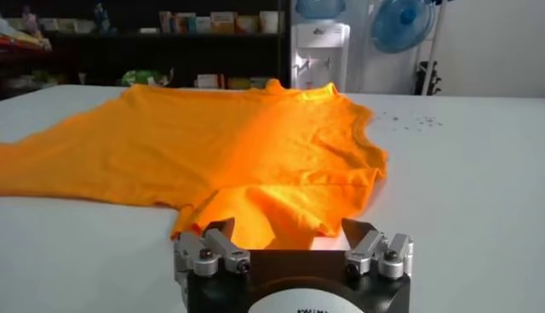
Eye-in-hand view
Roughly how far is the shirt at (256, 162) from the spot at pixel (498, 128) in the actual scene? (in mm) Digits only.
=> 393
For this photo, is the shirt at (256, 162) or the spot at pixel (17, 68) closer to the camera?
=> shirt at (256, 162)
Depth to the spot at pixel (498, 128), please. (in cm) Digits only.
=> 44.1
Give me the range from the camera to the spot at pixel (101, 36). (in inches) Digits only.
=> 68.9
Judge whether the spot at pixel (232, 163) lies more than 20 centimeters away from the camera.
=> Yes
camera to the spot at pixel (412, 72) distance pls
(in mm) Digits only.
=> 1737
